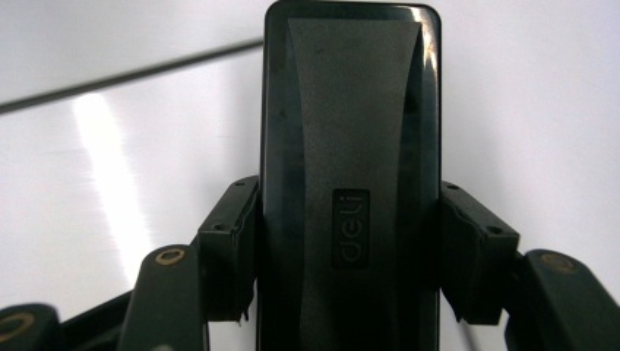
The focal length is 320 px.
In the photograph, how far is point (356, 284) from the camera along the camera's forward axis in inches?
2.97

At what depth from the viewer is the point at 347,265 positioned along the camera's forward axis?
0.07 m

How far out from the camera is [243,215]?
71 mm

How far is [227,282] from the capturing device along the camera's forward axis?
2.51 inches

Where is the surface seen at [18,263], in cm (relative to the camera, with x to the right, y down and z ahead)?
(-9.0, 2.8, 9.8)

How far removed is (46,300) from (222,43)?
0.10 meters

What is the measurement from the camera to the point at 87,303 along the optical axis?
10.1cm

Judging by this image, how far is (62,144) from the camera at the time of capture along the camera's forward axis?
10.1 cm

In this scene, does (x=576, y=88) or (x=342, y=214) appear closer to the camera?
(x=342, y=214)

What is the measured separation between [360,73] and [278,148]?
0.088 ft

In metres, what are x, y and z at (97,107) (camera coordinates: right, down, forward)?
(-0.070, -0.022, 0.104)

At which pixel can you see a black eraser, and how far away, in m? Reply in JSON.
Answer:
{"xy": [351, 146], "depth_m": 0.077}

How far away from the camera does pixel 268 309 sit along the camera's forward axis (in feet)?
0.25

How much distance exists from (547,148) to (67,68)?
0.617 ft

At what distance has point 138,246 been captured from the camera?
104 millimetres

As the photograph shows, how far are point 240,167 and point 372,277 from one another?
0.193ft

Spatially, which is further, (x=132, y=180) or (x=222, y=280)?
(x=132, y=180)

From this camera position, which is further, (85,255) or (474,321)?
(85,255)
